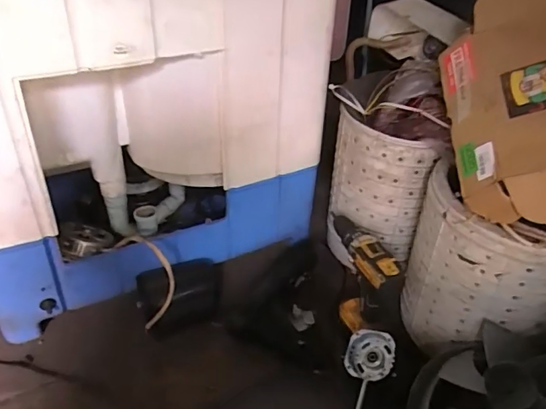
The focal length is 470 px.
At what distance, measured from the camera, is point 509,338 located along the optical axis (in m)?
0.789

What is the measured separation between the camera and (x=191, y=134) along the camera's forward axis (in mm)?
888

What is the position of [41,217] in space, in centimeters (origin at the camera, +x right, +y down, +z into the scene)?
(-38.8, 2.1, 79.4)

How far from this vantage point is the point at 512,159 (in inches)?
24.75

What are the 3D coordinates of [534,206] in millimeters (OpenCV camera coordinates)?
(340, 2, 617)

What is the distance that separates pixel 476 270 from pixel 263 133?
1.479 feet

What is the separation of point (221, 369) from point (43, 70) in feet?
1.939

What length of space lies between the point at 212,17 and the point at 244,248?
513 millimetres

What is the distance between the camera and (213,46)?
776 mm

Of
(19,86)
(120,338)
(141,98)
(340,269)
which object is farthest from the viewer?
(340,269)

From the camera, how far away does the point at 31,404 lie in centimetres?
83.6

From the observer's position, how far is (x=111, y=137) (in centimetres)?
90.6

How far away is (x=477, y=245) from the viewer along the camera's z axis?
0.691m

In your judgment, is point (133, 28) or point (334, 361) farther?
point (334, 361)

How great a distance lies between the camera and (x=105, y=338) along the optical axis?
36.71 inches

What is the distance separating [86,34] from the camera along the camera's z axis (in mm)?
671

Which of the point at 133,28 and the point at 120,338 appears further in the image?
the point at 120,338

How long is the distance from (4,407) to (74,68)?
0.598 m

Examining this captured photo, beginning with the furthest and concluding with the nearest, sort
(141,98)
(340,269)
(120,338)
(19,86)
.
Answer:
1. (340,269)
2. (120,338)
3. (141,98)
4. (19,86)

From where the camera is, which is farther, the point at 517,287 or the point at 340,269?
the point at 340,269

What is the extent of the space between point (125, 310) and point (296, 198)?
1.418 feet

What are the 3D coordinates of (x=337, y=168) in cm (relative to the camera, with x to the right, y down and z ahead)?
(13.7, -7.7, 100.1)

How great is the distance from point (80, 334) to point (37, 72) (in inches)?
20.90
